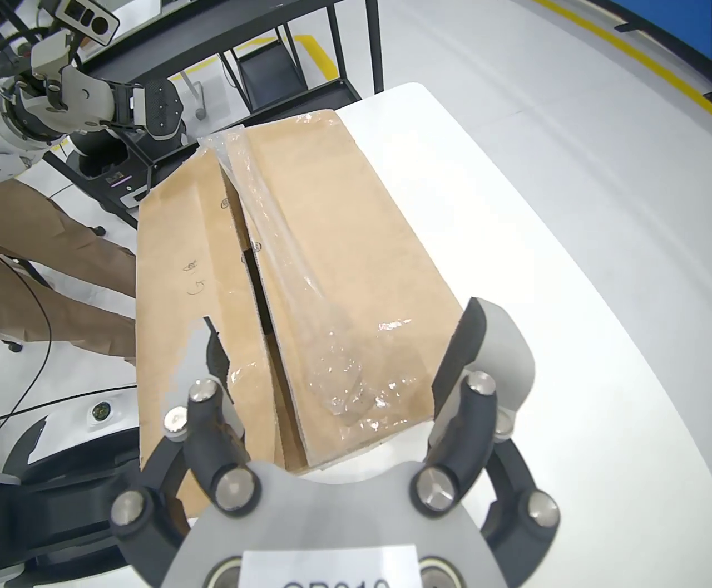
Q1. Depth check: which is nearer the camera, the spot at <265, 73> or the spot at <575, 124>? Reply in plain English.
A1. It looks like the spot at <575, 124> is nearer.

Q2. the depth at the spot at <561, 382>? Reply in plain English.
A2. The depth is 28.3cm.

Q3. Please tell me the depth of the spot at <227, 102> as seen from the camera. Reply in plain English.
A3. 154.8cm from the camera.

Q4. Estimate how far the spot at <575, 124> lies from the spot at <352, 359> in the physical scene. Reply in plain English.
A4. About 168.0cm, straight-line.

Q5. For this image, determine the depth of the spot at <371, 422>. Reply in plain English.
A5. Maybe 15.6cm.

